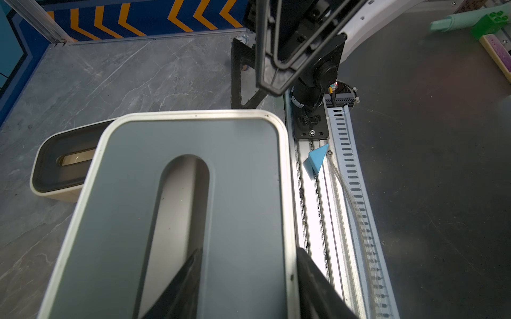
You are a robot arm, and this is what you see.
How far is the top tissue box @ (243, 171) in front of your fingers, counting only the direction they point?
2.8 cm
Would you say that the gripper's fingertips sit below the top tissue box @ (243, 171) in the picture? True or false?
true
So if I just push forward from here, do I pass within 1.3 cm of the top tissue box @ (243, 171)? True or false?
false
